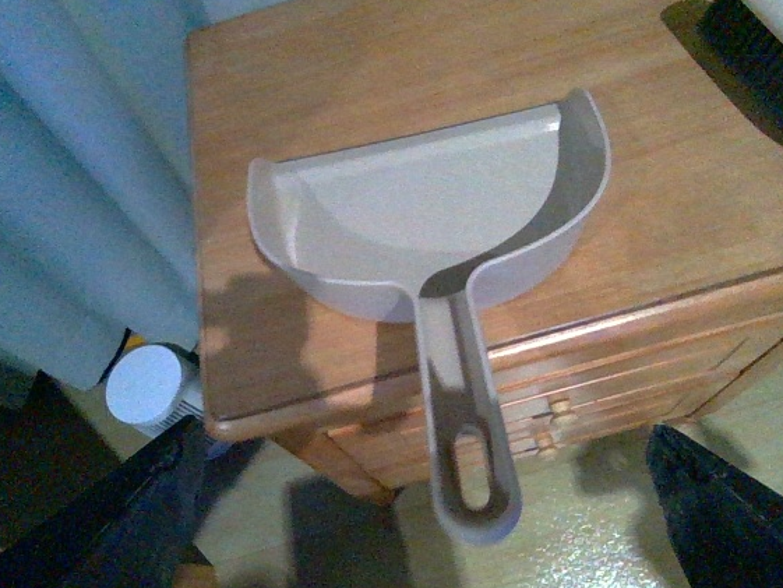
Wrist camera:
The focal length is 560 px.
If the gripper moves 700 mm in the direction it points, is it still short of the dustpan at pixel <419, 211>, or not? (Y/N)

N

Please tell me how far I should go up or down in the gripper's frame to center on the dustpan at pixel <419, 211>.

down 55 mm

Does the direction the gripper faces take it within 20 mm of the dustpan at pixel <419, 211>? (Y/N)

N

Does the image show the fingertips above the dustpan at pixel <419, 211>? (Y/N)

N

